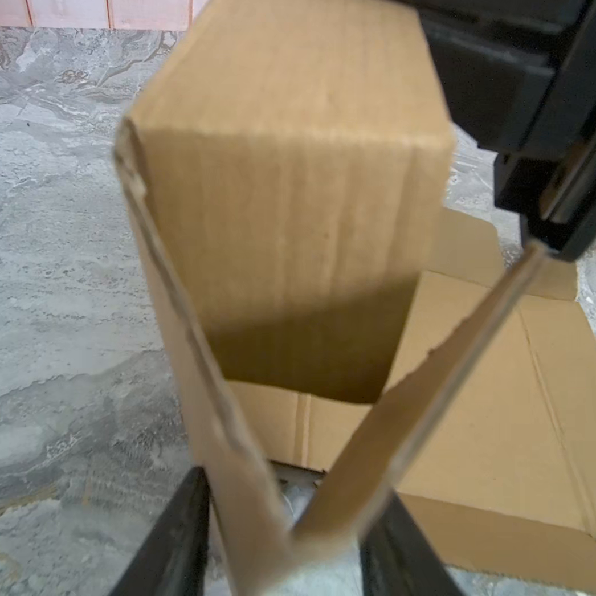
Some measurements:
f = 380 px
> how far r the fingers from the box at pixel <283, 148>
0.077m
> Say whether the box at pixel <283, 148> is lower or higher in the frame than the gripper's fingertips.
higher
